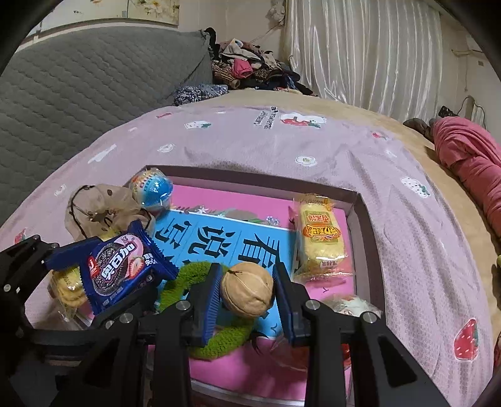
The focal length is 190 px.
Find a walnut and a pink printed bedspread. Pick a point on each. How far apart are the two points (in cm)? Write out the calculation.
Walnut: at (245, 289), depth ≈ 9.6 cm
Pink printed bedspread: at (313, 147), depth ≈ 34.1 cm
Gap across the image ≈ 21.7 cm
Depth gap = 34.1 − 9.6 = 24.5 cm
Total distance = √(gap across the image² + depth gap²) = √(21.7² + 24.5²) = 32.7 cm
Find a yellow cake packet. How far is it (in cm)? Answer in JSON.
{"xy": [319, 238], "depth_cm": 15.8}
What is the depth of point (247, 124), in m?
0.443
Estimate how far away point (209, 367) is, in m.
0.106
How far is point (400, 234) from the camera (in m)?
0.188
